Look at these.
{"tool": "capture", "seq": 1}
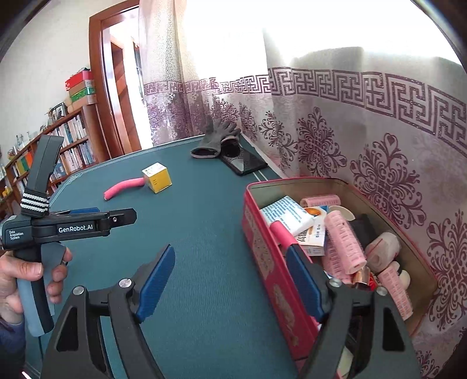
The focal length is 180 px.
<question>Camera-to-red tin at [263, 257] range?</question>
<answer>Around 6.8 inches</answer>
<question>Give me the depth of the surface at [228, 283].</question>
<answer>Around 7.7 inches</answer>
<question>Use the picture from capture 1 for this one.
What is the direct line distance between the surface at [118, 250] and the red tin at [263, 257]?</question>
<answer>Around 9.3 inches</answer>
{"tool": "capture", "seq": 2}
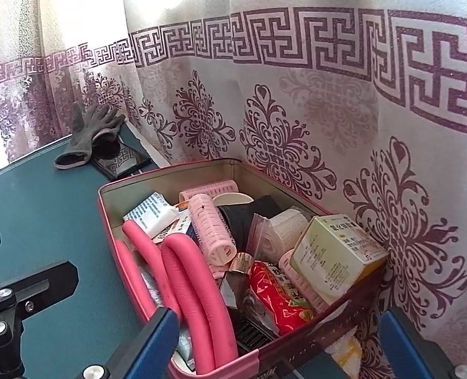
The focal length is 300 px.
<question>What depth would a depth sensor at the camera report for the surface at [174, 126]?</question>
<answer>Around 16.1 inches</answer>
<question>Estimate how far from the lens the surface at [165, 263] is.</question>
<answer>Around 8.2 inches</answer>
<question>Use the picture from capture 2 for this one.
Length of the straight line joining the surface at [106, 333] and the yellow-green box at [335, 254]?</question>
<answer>Around 8.2 inches</answer>
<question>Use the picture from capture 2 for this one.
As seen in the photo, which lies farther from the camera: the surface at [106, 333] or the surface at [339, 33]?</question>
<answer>The surface at [106, 333]</answer>
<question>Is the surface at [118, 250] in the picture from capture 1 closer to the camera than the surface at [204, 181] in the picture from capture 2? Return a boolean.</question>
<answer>True</answer>
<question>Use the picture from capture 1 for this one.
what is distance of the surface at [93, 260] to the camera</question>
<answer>Around 9.1 inches</answer>
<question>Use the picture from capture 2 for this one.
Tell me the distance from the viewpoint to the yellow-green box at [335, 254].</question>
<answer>Around 7.5 inches</answer>
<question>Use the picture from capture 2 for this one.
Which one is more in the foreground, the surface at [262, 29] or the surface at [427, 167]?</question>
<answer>The surface at [427, 167]</answer>
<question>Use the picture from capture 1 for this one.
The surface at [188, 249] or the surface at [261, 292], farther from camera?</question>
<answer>The surface at [188, 249]</answer>
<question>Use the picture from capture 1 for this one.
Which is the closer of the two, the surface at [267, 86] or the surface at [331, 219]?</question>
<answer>The surface at [331, 219]</answer>
